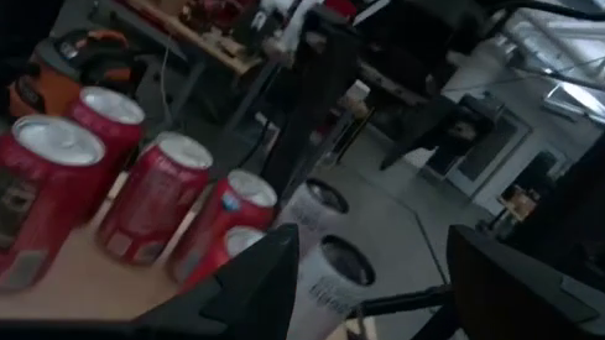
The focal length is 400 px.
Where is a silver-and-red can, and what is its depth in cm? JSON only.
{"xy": [167, 178], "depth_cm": 35.1}
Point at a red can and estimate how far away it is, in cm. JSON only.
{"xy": [241, 200], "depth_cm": 37.6}
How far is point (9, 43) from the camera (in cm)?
223.7
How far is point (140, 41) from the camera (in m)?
2.961
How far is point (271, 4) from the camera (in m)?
2.425
